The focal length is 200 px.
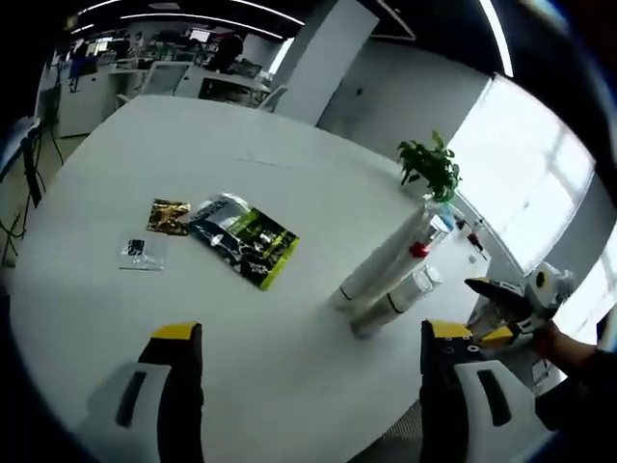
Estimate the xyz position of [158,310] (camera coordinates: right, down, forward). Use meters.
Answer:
(-0.160, 0.083, 0.155)

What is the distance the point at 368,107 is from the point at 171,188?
329.4 cm

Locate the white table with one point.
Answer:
(116,318)

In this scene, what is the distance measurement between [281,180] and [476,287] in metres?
0.454

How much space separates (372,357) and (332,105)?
12.947 feet

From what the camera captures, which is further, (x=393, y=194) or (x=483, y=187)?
(x=483, y=187)

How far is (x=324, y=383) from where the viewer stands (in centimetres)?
18.0

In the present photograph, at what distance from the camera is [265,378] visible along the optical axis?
0.161 meters

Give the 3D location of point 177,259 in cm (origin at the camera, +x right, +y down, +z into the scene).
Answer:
(-16.4, 3.6, 20.7)

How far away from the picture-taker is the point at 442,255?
2.001 feet

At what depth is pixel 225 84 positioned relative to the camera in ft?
6.193

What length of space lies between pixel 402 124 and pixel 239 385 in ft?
10.023

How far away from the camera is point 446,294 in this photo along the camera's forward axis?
0.435 m

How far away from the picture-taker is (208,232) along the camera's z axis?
0.257 metres

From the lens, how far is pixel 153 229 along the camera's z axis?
214mm

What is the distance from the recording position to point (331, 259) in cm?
33.4

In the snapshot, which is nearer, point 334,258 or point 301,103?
point 334,258
